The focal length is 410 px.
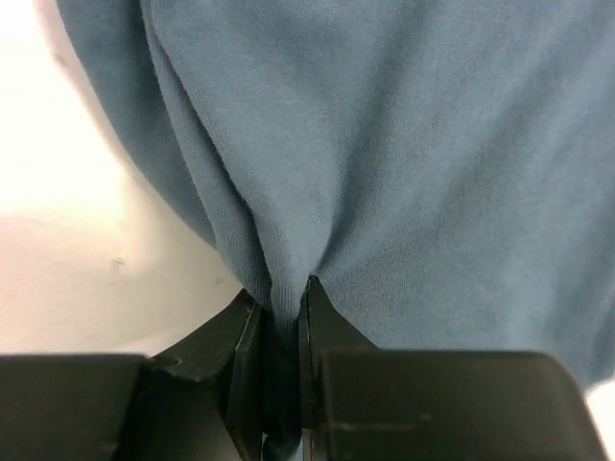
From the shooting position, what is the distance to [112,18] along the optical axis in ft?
0.349

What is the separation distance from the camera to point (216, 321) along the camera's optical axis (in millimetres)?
98

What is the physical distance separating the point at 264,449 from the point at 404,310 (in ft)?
0.229

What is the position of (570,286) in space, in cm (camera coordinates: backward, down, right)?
(-19.8, 2.7, 12.8)

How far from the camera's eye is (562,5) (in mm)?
156

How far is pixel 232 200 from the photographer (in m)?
0.113

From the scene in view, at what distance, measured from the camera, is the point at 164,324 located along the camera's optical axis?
141 mm

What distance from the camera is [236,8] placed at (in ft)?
0.375

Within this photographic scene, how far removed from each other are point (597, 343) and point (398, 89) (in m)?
0.180

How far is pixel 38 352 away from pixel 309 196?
0.101m

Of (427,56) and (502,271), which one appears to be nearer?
(427,56)

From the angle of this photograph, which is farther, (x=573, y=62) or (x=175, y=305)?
(x=573, y=62)

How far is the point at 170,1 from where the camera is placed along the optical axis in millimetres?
106

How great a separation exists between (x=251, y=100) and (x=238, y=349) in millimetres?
71

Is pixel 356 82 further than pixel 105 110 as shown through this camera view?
Yes

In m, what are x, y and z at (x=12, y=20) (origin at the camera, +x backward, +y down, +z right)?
(-0.107, -0.056, -0.078)

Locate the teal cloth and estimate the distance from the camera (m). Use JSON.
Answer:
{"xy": [433, 140], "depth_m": 0.143}

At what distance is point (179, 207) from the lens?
0.127 meters
